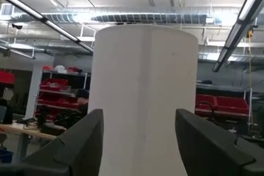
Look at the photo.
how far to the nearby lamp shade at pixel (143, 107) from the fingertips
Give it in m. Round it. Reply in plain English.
Distance from the claw tips to the nearby lamp shade at pixel (143, 107) is estimated at 0.17 metres.
